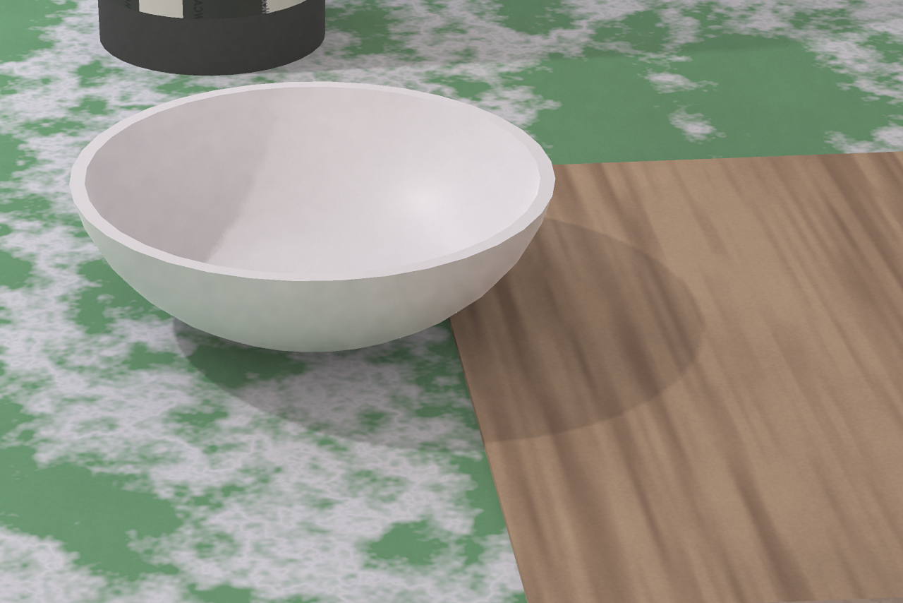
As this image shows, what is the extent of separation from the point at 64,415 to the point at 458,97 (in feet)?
0.58

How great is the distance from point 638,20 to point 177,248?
0.19 meters

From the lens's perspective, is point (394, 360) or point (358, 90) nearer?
point (394, 360)

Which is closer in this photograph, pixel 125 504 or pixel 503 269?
pixel 125 504

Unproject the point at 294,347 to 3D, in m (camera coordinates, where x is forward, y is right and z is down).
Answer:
(0.488, -0.030, 0.009)

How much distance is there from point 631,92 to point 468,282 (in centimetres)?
16.0

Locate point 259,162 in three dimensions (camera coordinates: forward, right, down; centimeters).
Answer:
(54.8, -4.1, -3.0)

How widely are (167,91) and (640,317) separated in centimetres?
16.1

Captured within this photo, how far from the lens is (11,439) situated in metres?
0.47

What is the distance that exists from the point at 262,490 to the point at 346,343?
41mm

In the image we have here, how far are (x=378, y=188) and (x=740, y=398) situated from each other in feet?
0.33

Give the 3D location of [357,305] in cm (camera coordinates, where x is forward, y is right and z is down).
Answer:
(47.3, -1.7, 0.1)

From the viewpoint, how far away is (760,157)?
59.2 cm

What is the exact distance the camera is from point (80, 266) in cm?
53.8

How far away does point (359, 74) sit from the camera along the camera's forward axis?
25.08 inches

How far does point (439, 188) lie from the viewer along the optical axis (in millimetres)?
541

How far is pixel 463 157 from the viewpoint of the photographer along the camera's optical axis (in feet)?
1.77

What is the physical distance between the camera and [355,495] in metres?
0.46

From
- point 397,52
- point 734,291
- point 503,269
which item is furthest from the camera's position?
point 397,52

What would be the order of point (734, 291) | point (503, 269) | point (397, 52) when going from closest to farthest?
point (503, 269) < point (734, 291) < point (397, 52)

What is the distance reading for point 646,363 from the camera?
0.50 metres

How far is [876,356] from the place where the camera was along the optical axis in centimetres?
50.5
